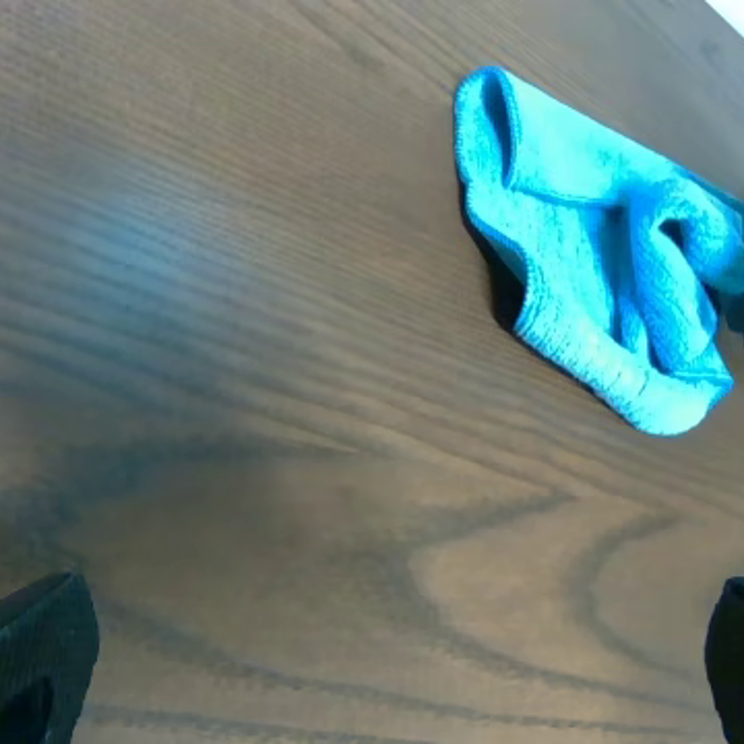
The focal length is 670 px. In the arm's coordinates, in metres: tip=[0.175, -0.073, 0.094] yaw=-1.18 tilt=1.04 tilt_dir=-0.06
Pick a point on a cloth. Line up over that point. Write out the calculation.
Cloth: at (604, 224)
Where the gripper would land: (143, 640)
Offset right in the image ≈ 0.210 m
Offset up in the image ≈ 0.222 m
Image right, in the arm's axes = (cos(yaw), sin(yaw)) = (cos(-1.18), sin(-1.18)) = (0.381, -0.925)
Image up, in the arm's axes = (-sin(yaw), cos(yaw)) = (0.925, 0.381)
Move = offset right × image right + offset up × image up = 0.210 × (0.381, -0.925) + 0.222 × (0.925, 0.381) = (0.285, -0.110) m
Target = tip + move = (0.175, -0.073) + (0.285, -0.110) = (0.460, -0.183) m
Length of the move = √(0.285² + (-0.110)²) = 0.305 m
Already lined up (within 0.02 m)? 0.305 ≥ 0.02, so no
